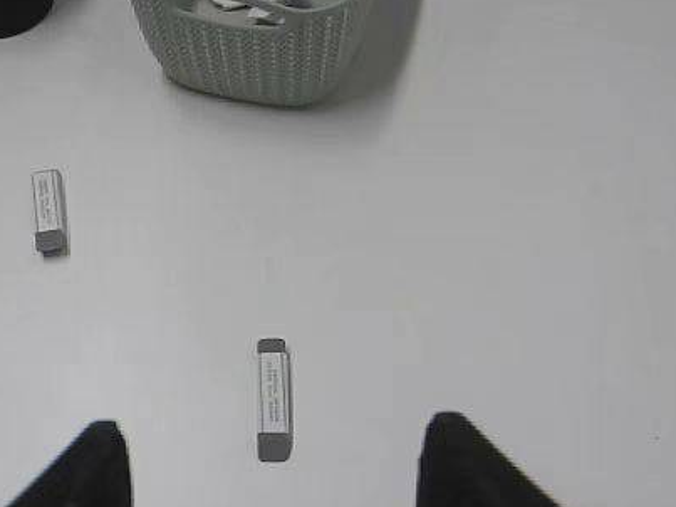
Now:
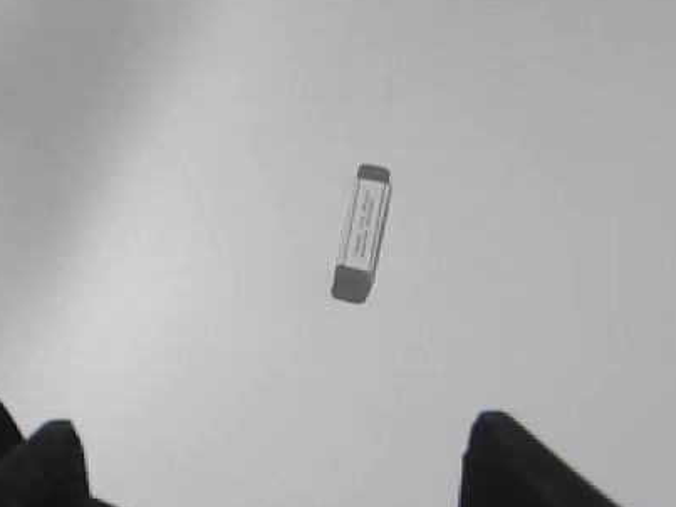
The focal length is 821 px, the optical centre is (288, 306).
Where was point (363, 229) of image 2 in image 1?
[272, 396]
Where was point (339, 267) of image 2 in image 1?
[260, 434]
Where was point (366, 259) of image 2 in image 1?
[281, 422]
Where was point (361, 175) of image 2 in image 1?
[261, 349]
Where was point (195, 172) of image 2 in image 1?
[119, 381]
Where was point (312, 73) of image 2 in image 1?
[201, 270]
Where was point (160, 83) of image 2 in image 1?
[73, 311]
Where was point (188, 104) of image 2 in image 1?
[102, 324]
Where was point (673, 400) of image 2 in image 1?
[564, 478]
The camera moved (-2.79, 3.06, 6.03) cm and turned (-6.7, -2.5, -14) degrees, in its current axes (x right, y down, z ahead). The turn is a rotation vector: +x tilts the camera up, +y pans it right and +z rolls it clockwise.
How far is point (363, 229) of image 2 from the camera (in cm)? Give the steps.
Same point in image 1: (272, 396)
Lens distortion: small
Corrected for the turn = (272, 396) rotated by (6.7, 2.5, 14) degrees = (298, 298)
Shift in y = 298 - 229 = 69 px
Pixels from centre = 298 - 306 = -8 px
Depth = (focal length * move down - pixels from centre * move ahead) / shift = (821 * 3.06 - (-8) * 6.03) / 69 = (2512.26 - (-48.24)) / 69 = 2560.5 / 69 = 37.1 cm
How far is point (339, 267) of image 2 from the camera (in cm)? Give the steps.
Same point in image 1: (260, 434)
Lens distortion: small
Corrected for the turn = (260, 434) rotated by (6.7, 2.5, 14) degrees = (277, 332)
Shift in y = 332 - 267 = 65 px
Pixels from centre = 332 - 306 = 26 px
Depth = (focal length * move down - pixels from centre * move ahead) / shift = (821 * 3.06 - 26 * 6.03) / 65 = (2512.26 - 156.78) / 65 = 2355.48 / 65 = 36.2 cm
